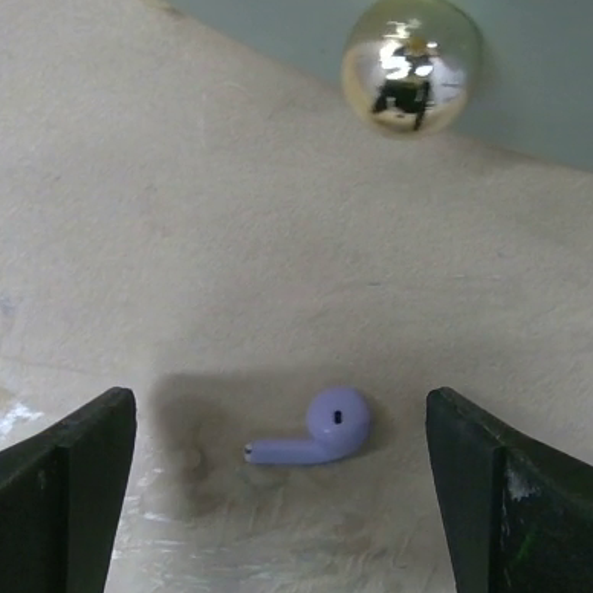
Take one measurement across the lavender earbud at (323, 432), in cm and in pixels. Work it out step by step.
Physical size ≈ 2.8 cm
Edge pixels: (280, 463), (366, 402)
Size in pixels = √((366 - 280)² + (463 - 402)²) = 105 px
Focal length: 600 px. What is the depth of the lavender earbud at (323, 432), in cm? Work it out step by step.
Depth = focal length · physical size / size in pixels = 600 · 2.8 / 105 = 16.0 cm
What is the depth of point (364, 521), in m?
0.15
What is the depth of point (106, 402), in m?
0.13
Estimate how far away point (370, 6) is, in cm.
9.6
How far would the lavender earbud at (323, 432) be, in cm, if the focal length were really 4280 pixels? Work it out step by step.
Depth = focal length · physical size / size in pixels = 4280 · 2.8 / 105 = 114.1 cm
